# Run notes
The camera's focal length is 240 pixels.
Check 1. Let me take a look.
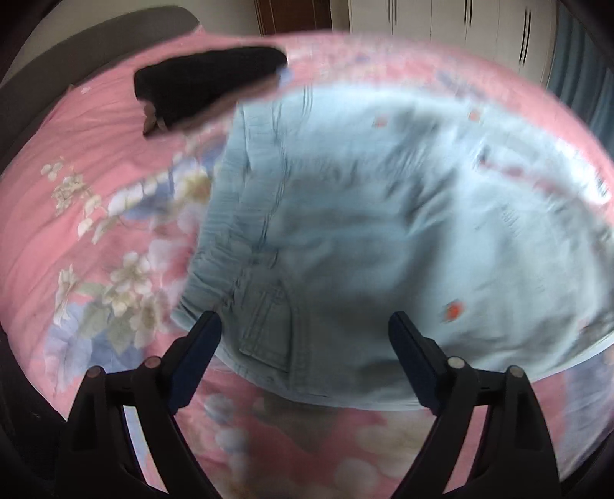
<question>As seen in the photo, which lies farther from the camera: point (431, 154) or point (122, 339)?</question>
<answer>point (431, 154)</answer>
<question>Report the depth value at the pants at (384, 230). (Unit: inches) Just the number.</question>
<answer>6.3</answer>
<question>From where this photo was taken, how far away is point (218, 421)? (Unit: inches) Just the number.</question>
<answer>4.1</answer>
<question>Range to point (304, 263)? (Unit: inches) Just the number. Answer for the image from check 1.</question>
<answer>6.1</answer>
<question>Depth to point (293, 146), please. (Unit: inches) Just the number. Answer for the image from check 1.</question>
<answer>8.7</answer>
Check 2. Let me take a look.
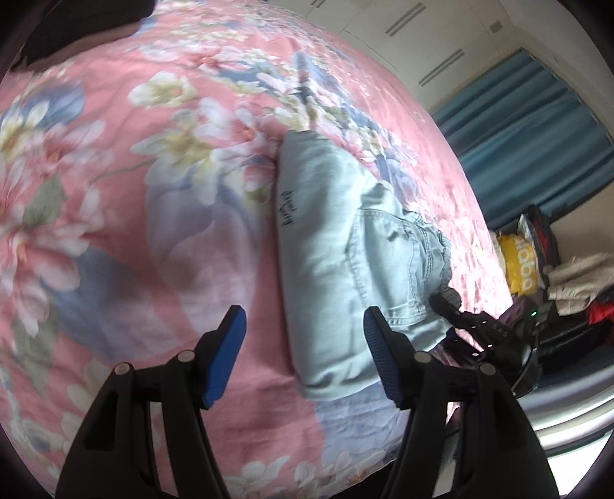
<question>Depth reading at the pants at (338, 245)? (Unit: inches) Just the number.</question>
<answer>6.7</answer>
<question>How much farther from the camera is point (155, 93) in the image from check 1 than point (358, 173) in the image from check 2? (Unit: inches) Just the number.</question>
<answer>2.1</answer>
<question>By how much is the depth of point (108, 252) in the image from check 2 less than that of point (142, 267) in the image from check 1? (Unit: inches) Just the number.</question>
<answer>2.5</answer>
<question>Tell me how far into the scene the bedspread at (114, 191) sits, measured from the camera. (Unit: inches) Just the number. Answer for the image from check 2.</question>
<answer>4.8</answer>
